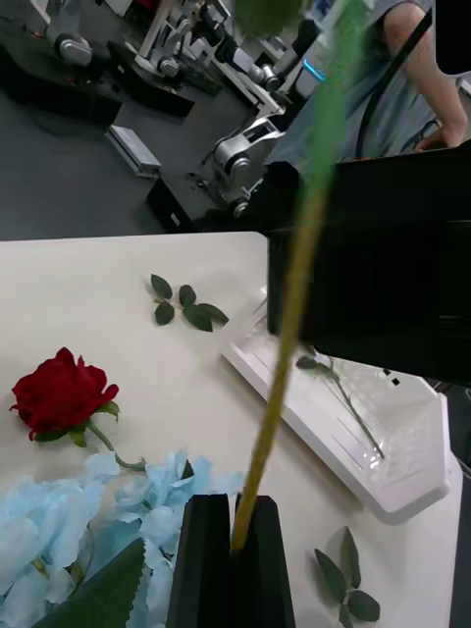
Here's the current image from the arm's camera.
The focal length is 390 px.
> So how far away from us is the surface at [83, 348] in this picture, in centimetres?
45 centimetres
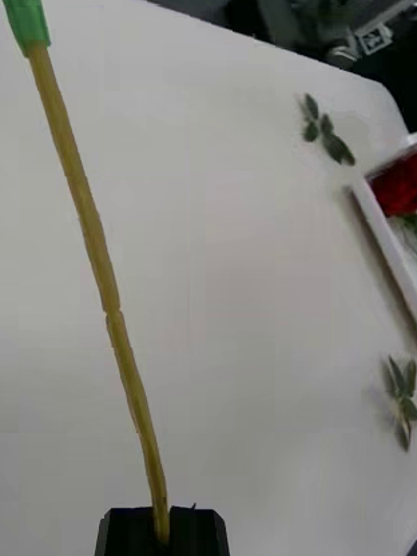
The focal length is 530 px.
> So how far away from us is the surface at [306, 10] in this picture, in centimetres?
253 centimetres
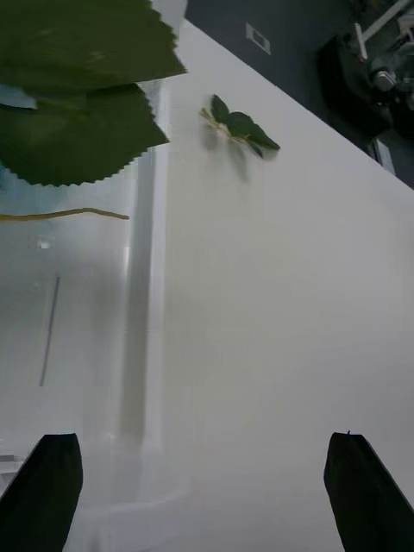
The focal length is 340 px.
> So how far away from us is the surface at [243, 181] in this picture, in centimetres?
42 centimetres
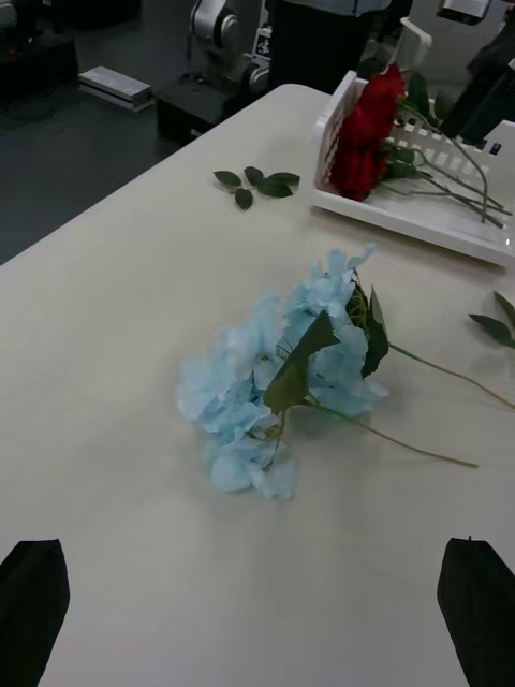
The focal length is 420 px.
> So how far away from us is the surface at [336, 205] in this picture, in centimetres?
61 centimetres
